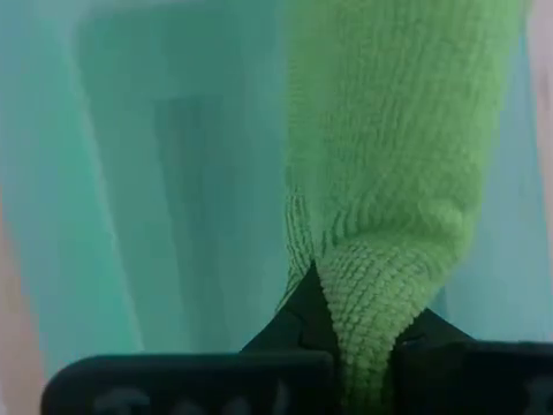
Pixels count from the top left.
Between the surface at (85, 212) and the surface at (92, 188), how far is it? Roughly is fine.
12 mm

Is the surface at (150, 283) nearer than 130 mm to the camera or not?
no

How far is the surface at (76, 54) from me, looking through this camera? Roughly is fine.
172 mm

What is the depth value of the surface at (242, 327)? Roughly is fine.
188 mm

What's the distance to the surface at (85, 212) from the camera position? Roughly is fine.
177 mm

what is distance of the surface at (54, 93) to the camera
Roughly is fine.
172 mm

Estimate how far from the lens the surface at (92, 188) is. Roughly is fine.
176 mm

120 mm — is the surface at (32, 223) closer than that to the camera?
no

